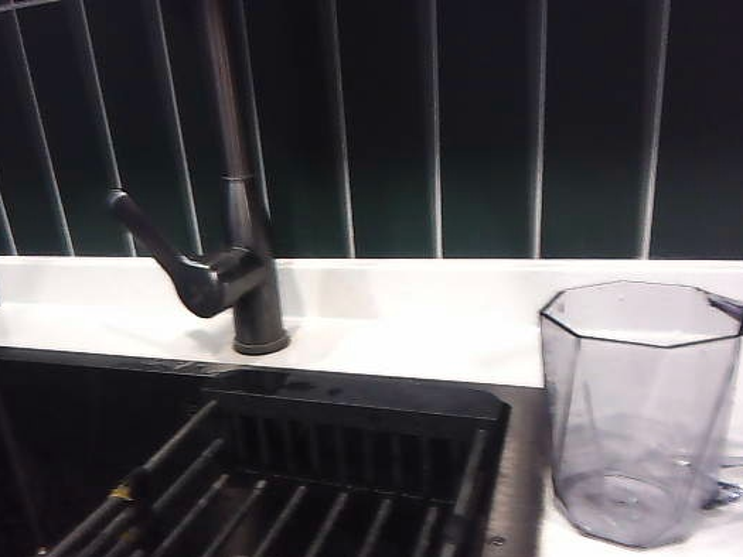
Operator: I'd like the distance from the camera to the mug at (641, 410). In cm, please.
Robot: 25.1cm.
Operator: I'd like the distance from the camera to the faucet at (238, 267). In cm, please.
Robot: 48.2cm.
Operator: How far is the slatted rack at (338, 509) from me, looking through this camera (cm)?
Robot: 43.7cm.
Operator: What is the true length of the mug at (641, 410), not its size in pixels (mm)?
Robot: 119mm.
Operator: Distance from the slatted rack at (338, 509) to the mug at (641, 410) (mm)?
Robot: 234mm.
